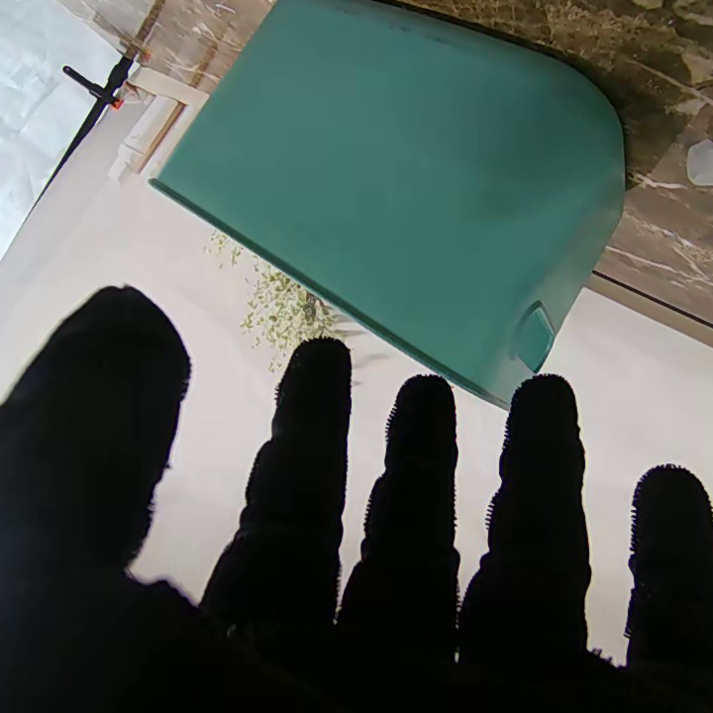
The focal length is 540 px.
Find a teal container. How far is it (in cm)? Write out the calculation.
Location: (397, 154)
Opposite edges: (328, 301), (498, 39)
Size in the image = √((498 − 328)² + (301 − 39)²) = 312 px
Actual size ≈ 14.1 cm
Depth = focal length × actual size / size in the image = 540 × 14.1 / 312 = 24.4 cm
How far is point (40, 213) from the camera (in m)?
1.055
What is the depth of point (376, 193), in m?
0.248
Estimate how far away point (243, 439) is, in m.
0.717
